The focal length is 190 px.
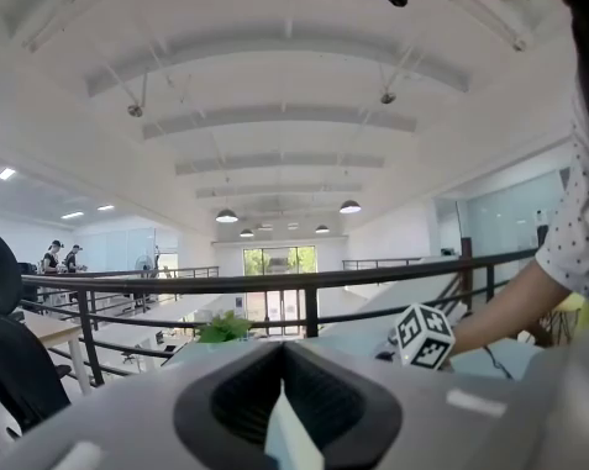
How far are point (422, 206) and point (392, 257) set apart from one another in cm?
163.1

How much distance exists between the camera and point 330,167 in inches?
198.69

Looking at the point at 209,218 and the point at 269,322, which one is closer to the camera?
the point at 269,322

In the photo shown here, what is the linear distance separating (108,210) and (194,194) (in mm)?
3053

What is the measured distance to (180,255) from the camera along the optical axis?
5.06 metres

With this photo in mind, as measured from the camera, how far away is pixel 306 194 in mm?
6340

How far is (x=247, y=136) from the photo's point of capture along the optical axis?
3.79 meters

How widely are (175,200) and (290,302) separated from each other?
5714 mm

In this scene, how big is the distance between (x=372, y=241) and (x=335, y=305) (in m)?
2.89

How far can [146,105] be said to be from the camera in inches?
91.18

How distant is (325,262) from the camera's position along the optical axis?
677.1cm

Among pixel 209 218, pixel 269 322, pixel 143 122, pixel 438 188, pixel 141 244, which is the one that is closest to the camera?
pixel 269 322

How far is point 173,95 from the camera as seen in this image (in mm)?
2337

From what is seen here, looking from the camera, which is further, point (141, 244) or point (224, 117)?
point (141, 244)

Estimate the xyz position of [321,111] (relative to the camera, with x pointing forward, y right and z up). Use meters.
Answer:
(3.292, 0.554, 2.396)

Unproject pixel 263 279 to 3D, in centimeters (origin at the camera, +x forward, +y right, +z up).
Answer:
(82.0, -13.9, -20.2)

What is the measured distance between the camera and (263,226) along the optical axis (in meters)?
6.66

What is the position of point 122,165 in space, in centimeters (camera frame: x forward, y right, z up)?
(257.3, -315.0, 137.0)

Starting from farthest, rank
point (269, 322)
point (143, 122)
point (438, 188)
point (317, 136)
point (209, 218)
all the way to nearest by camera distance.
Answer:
point (209, 218) → point (317, 136) → point (438, 188) → point (143, 122) → point (269, 322)

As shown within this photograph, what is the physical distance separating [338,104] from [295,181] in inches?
115.17

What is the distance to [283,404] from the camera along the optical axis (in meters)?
0.32

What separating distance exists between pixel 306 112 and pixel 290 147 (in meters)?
1.18

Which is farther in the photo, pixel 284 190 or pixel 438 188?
pixel 284 190
